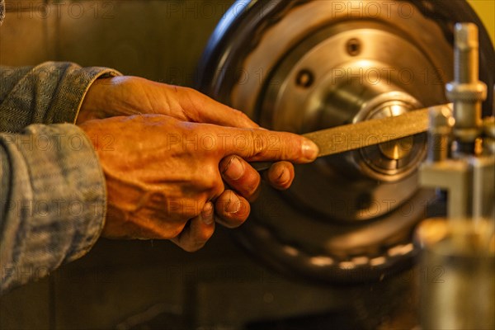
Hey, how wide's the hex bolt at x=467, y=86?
1.1 in
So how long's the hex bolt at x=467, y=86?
About 3.4 in.
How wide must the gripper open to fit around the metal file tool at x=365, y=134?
Around 0.9 in, I'd say.
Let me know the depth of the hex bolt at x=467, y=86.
29.5 in, roughly.
